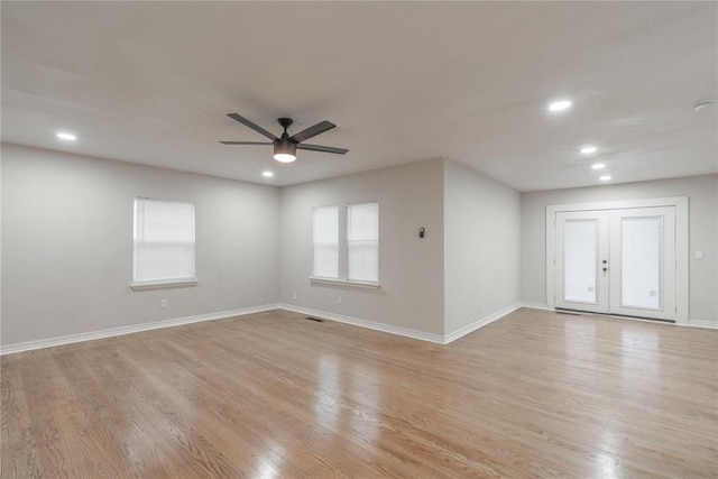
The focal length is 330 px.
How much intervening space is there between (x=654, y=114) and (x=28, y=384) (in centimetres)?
657

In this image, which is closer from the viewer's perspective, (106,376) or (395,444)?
(395,444)

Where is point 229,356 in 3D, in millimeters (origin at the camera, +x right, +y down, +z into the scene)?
(-1627, 1465, 4121)

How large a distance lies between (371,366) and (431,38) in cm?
325

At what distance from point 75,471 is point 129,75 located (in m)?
2.69

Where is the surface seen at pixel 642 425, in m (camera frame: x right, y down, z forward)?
(2.21, 1.45, 2.56)

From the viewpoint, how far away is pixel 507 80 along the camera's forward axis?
247 centimetres

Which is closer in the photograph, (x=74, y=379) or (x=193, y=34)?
(x=193, y=34)

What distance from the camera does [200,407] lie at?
2822mm

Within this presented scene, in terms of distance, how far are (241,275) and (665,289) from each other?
7.95m

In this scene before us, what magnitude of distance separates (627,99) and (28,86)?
193 inches

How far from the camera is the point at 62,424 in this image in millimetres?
2549

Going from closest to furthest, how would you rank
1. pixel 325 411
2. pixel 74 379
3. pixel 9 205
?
pixel 325 411
pixel 74 379
pixel 9 205

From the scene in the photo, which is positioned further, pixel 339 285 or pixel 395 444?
pixel 339 285

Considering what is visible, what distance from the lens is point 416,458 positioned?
217cm

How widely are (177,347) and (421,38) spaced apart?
4.60 meters

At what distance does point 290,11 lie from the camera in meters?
1.76

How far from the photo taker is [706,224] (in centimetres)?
565

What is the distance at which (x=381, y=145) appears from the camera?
4160mm

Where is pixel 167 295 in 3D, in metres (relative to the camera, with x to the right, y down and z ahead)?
(-3.22, 0.94, 5.53)

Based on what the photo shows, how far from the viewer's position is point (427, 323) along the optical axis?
189 inches

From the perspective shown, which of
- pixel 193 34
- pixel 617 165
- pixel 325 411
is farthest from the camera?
pixel 617 165

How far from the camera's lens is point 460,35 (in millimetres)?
1949
